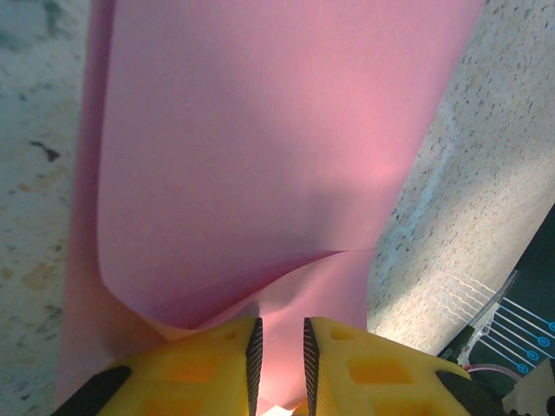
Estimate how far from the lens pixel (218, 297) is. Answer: Close to 0.079 m.
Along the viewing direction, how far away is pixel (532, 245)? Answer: 0.557 m or so.
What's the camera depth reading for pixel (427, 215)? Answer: Maybe 0.146 m.
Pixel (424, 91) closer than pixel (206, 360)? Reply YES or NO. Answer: NO.
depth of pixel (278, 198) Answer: 0.076 m, roughly.
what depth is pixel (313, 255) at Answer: 0.098 m, roughly.
